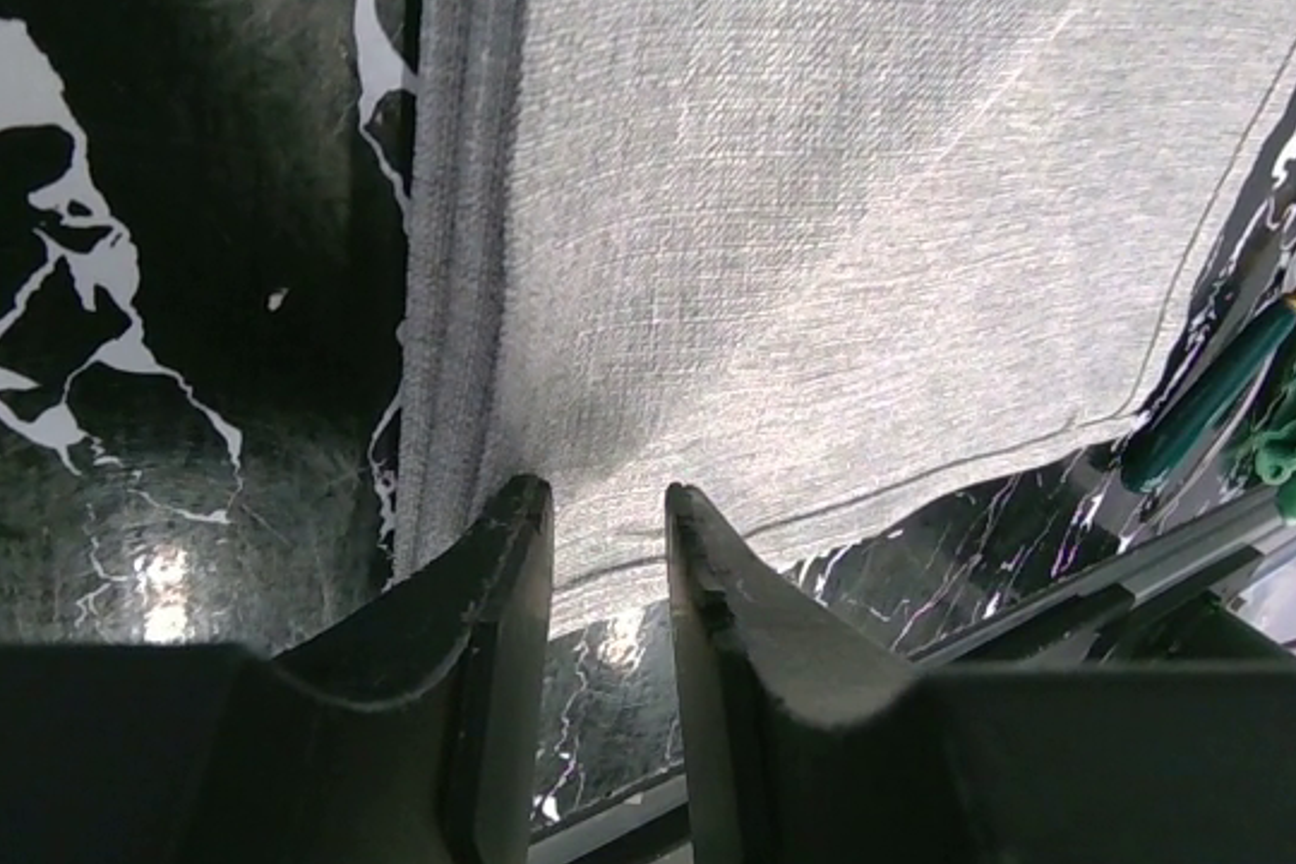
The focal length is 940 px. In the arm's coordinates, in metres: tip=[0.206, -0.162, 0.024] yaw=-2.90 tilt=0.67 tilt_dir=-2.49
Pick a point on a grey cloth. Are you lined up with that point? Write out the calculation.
Grey cloth: pixel (848, 118)
Spot straight below the gripper: (584, 474)
Error right in the picture ≈ 0.048 m
Error up in the picture ≈ 0.051 m
Picture right, in the arm's axes = (cos(yaw), sin(yaw)) = (cos(-2.90), sin(-2.90)) = (-0.971, -0.239)
Picture up, in the arm's axes = (-sin(yaw), cos(yaw)) = (0.239, -0.971)
Move = error right · picture right + error up · picture up = 0.048 · (-0.971, -0.239) + 0.051 · (0.239, -0.971) = (-0.034, -0.061) m
Target = tip + move = (0.206, -0.162) + (-0.034, -0.061) = (0.172, -0.223) m
Length of the move = √((-0.034)² + (-0.061)²) = 0.070 m
Lined up (within 0.02 m)? 0.070 ≥ 0.02, so no
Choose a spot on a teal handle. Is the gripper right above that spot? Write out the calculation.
Teal handle: pixel (1162, 445)
Spot straight below the gripper: (584, 474)
Error right in the picture ≈ 0.247 m
Error up in the picture ≈ -0.107 m (measured in the arm's xy plane; from this camera angle, the point appears above the landing spot)
Picture right, in the arm's axes = (cos(yaw), sin(yaw)) = (cos(-2.90), sin(-2.90)) = (-0.971, -0.239)
Picture up, in the arm's axes = (-sin(yaw), cos(yaw)) = (0.239, -0.971)
Move = error right · picture right + error up · picture up = 0.247 · (-0.971, -0.239) + (-0.107) · (0.239, -0.971) = (-0.265, 0.045) m
Target = tip + move = (0.206, -0.162) + (-0.265, 0.045) = (-0.059, -0.117) m
Length of the move = √((-0.265)² + 0.045²) = 0.269 m
Lined up (within 0.02 m)? 0.269 ≥ 0.02, so no
